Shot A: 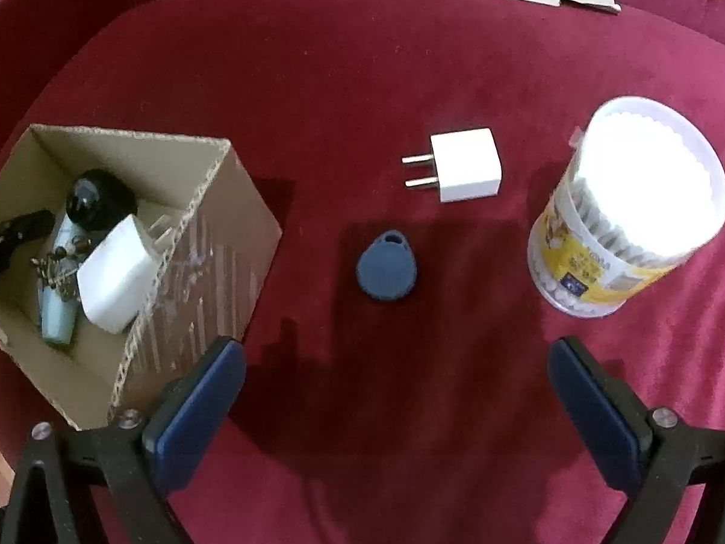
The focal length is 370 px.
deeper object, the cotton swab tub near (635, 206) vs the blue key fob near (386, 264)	the blue key fob
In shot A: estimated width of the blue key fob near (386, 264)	2.9 cm
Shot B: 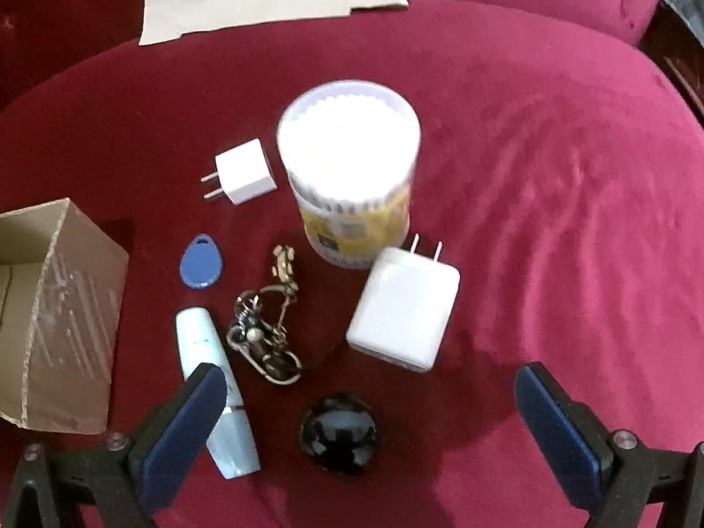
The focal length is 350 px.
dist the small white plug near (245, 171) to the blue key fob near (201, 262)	5.9 cm
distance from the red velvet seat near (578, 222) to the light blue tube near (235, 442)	24.3 cm
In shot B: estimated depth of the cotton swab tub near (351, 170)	12.9 cm
